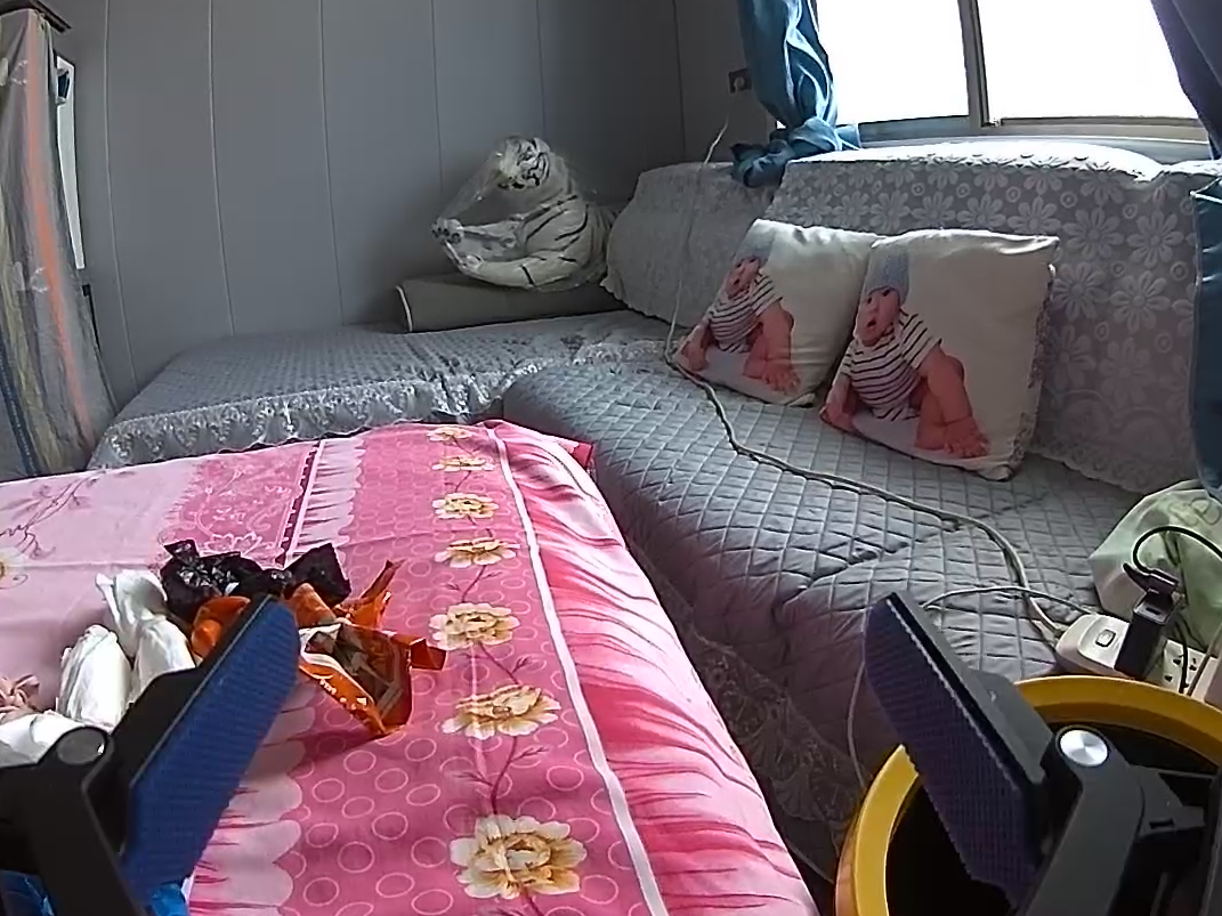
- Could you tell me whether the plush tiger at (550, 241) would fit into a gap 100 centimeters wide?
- yes
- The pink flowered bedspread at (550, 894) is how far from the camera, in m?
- approximately 0.203 meters
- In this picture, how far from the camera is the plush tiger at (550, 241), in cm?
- approximately 227.0 centimeters
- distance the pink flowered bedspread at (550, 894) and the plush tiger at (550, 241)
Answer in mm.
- approximately 2183 millimeters
